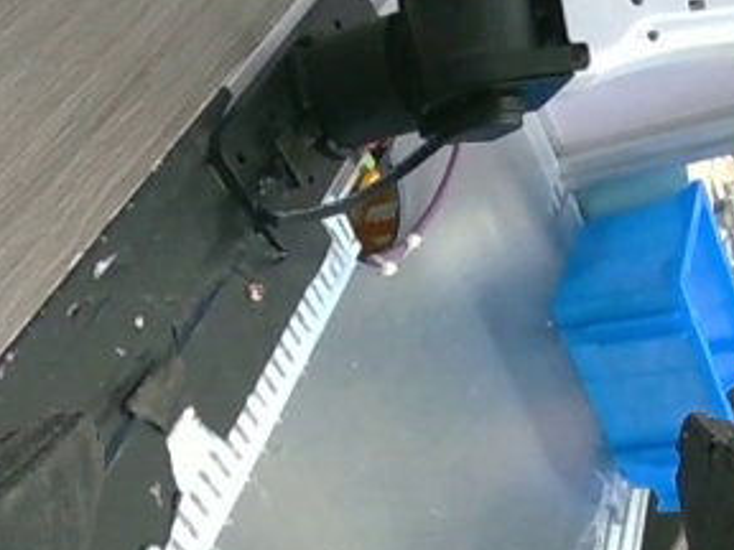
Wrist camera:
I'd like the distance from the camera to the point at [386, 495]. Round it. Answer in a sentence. The range from the camera to the point at [386, 495] is 55 cm.
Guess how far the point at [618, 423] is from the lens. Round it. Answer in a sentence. The camera sees the point at [618, 423] at a depth of 84 cm.
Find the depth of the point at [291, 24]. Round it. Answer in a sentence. The point at [291, 24] is at a depth of 56 cm.
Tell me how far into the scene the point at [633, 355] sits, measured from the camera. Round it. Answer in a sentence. Relative to the camera, the point at [633, 355] sits at a depth of 79 cm.
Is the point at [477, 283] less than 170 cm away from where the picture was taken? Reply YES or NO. YES
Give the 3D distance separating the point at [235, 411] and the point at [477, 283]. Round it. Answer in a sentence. The actual distance between the point at [235, 411] and the point at [477, 283] is close to 28 cm.
